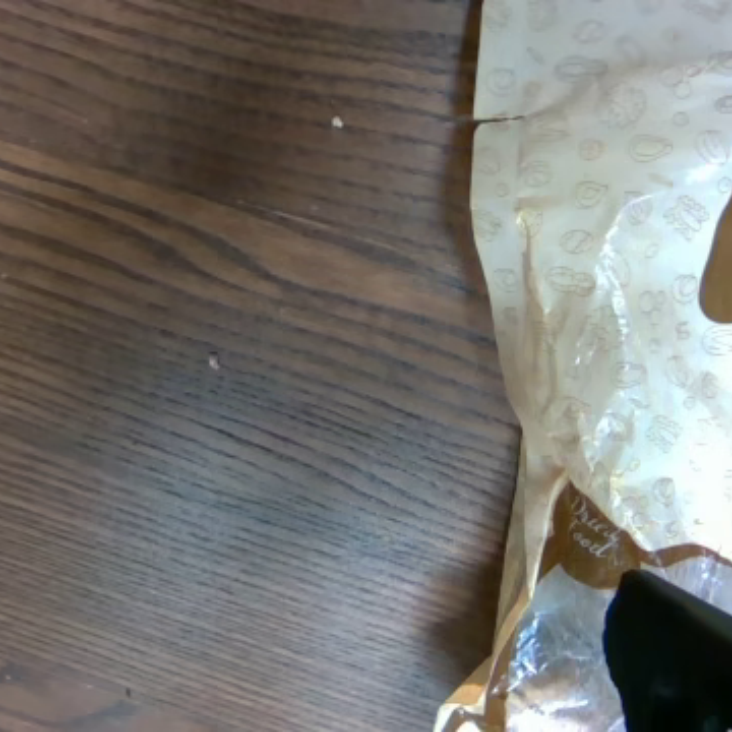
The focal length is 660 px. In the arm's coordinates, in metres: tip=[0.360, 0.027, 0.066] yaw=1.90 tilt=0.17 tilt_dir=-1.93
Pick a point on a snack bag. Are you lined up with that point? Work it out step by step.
Snack bag: pixel (704, 141)
Spot straight below the gripper: (321, 402)
Gap right in the image ≈ 0.066 m
Gap up in the image ≈ 0.063 m
Image right, in the arm's axes = (cos(yaw), sin(yaw)) = (cos(1.90), sin(1.90)) = (-0.323, 0.946)
Image up, in the arm's axes = (-sin(yaw), cos(yaw)) = (-0.946, -0.323)
Move = gap right × image right + gap up × image up = 0.066 × (-0.323, 0.946) + 0.063 × (-0.946, -0.323) = (-0.081, 0.042) m
Target = tip + move = (0.360, 0.027) + (-0.081, 0.042) = (0.279, 0.069) m
Distance to move = √((-0.081)² + 0.042²) = 0.091 m
Lined up (within 0.02 m)? 0.091 ≥ 0.02, so no
